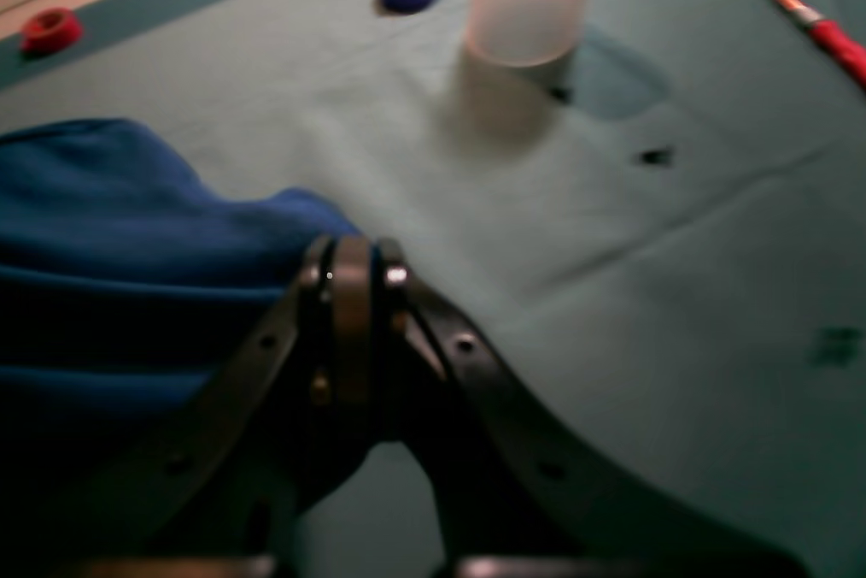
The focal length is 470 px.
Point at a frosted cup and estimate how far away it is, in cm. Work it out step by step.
Location: (523, 34)
Edges: (467, 26), (581, 26)
Apparent span = 581 - 467 = 114 px
Actual span ≈ 7.7 cm
Depth = focal length * actual span / apparent span = 470 * 7.7 / 114 = 31.7 cm
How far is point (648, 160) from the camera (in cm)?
27.3
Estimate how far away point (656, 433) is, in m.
0.20
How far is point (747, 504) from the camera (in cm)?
17.9
